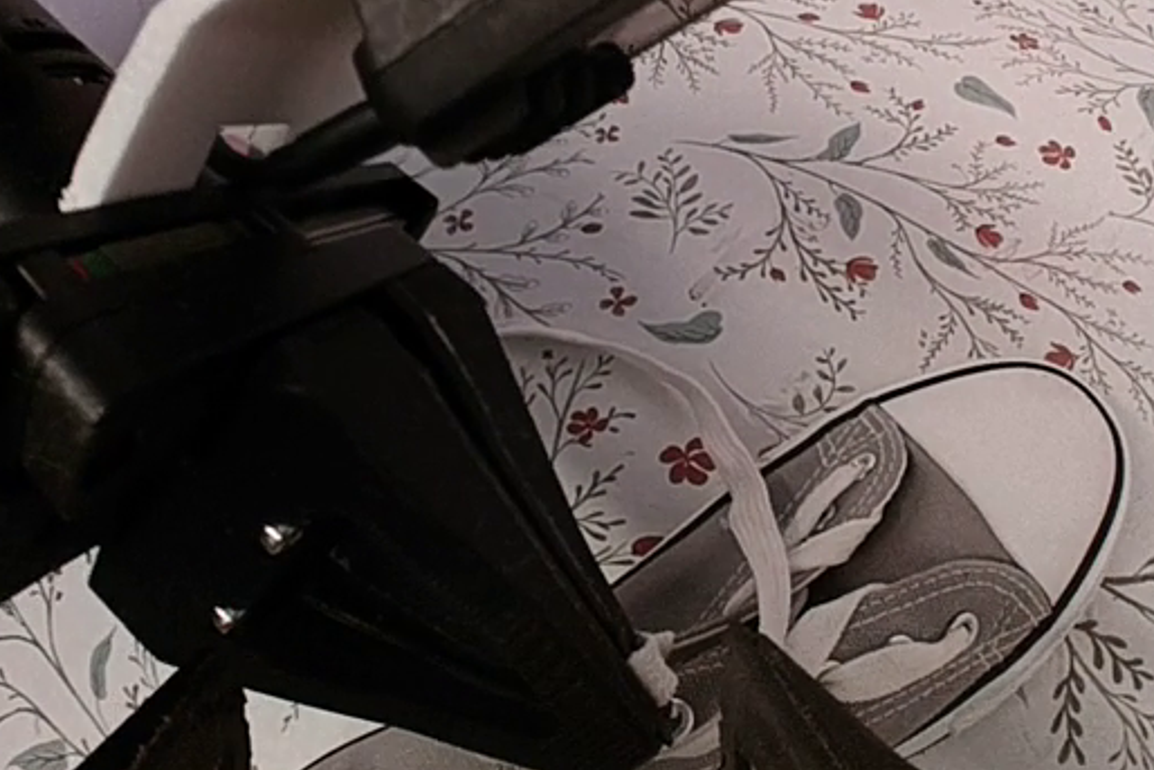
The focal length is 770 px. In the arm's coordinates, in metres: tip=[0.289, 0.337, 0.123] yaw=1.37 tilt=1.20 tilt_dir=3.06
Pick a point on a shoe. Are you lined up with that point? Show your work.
Shoe: at (921, 544)
Spot straight below the gripper: (510, 701)
Error right in the picture ≈ 0.080 m
Error up in the picture ≈ 0.028 m
Picture right, in the arm's axes = (cos(yaw), sin(yaw)) = (cos(1.37), sin(1.37)) = (0.199, 0.980)
Picture up, in the arm's axes = (-sin(yaw), cos(yaw)) = (-0.980, 0.199)
Move = error right × picture right + error up × picture up = 0.080 × (0.199, 0.980) + 0.028 × (-0.980, 0.199) = (-0.012, 0.084) m
Target = tip + move = (0.289, 0.337) + (-0.012, 0.084) = (0.277, 0.421) m
Distance to move = √((-0.012)² + 0.084²) = 0.085 m
Lined up (within 0.02 m)? 0.085 ≥ 0.02, so no
